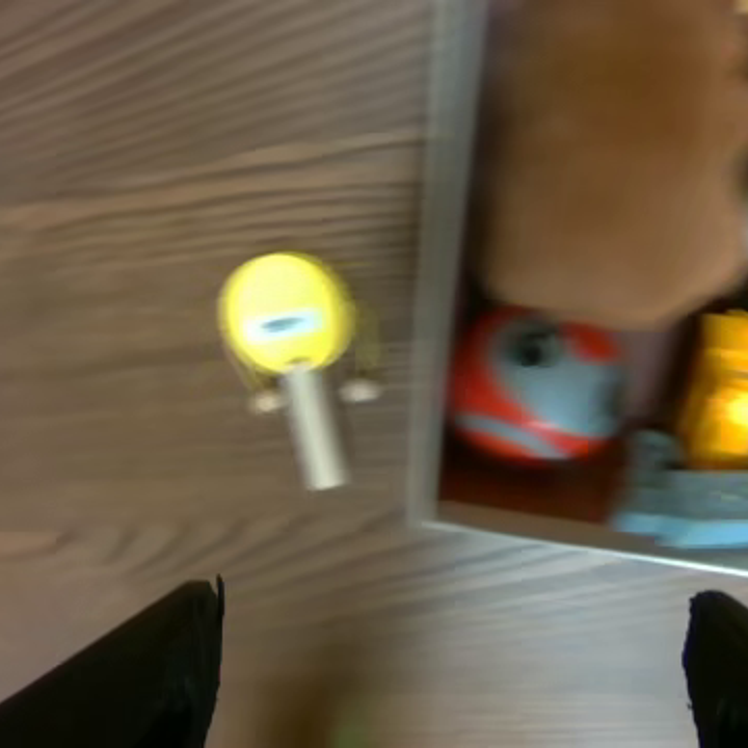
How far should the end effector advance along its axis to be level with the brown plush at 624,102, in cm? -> approximately 10.3 cm
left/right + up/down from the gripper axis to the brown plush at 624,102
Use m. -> right by 0.040 m and up by 0.060 m
